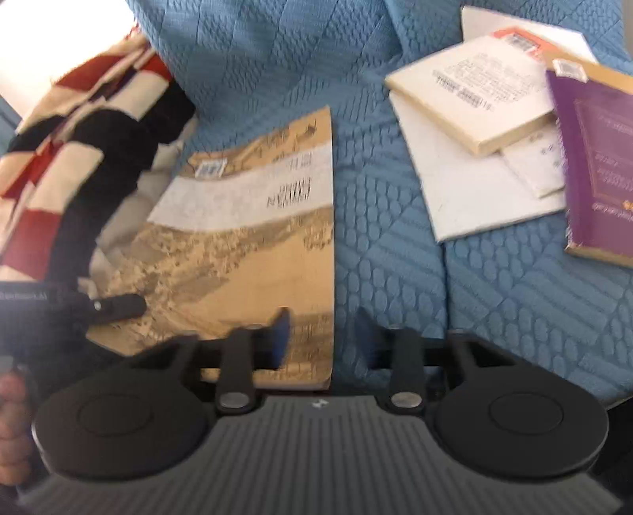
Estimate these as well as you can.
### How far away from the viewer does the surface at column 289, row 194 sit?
251 millimeters

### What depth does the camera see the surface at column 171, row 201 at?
335 millimeters

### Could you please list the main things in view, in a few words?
Books, blue quilted fabric, patterned cloth, black gripper

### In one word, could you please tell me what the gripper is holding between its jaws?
Nothing

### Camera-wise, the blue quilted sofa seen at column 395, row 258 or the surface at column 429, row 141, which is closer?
the blue quilted sofa seen at column 395, row 258

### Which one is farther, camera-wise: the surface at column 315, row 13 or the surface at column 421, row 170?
the surface at column 315, row 13

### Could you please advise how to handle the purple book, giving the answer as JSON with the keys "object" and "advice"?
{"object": "purple book", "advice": "Grip it gently by its edges, keep it closed and avoid bending the cover."}

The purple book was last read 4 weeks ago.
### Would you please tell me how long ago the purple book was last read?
4 weeks ago

